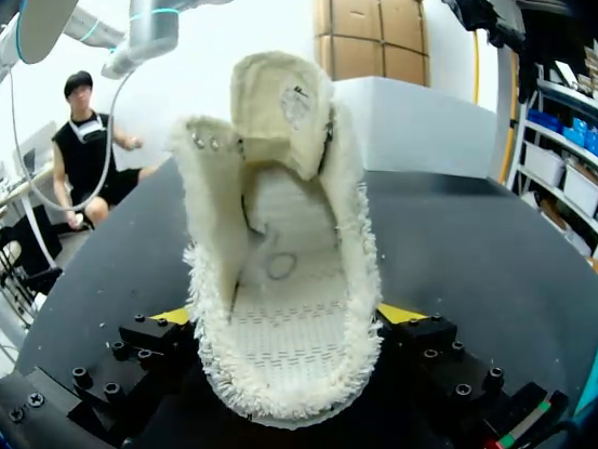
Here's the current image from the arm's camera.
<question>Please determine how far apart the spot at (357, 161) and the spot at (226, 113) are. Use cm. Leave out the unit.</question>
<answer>151.5</answer>
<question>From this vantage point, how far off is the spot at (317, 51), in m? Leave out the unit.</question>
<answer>1.137</answer>
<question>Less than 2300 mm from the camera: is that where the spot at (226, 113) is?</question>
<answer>Yes.</answer>
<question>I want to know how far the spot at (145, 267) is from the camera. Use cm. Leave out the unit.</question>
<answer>14.6</answer>
